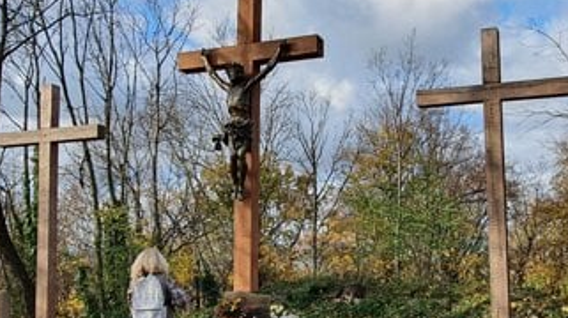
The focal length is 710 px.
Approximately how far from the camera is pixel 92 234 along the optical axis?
2303 centimetres

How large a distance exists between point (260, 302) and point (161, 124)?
48.7 feet

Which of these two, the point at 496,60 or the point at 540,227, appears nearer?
the point at 496,60

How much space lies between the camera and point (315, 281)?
1374 centimetres

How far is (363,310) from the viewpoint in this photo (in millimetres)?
12226

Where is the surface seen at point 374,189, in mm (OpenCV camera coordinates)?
(2828, 973, 21899)

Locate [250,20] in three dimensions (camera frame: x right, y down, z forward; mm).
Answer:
(-418, -1766, 9144)

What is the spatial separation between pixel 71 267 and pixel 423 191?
11.3 meters

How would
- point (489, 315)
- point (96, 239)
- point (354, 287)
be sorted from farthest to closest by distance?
point (96, 239)
point (354, 287)
point (489, 315)

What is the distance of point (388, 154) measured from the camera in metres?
23.5

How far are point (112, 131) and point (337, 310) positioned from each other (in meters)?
12.3

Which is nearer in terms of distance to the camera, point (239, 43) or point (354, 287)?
point (239, 43)

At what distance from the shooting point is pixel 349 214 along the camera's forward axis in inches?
941

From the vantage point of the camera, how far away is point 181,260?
72.5 ft

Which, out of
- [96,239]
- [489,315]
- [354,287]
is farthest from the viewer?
[96,239]

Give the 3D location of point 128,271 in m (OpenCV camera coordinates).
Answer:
(-4.07, 2.97, 18.80)

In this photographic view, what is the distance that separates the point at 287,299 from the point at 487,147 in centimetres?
680

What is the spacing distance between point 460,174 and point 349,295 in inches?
481

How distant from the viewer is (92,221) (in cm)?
2271

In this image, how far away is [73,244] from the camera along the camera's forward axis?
24.5 m

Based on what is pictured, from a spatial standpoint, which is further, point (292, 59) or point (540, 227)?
point (540, 227)

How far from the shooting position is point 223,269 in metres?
22.0

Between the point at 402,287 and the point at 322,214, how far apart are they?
11044mm
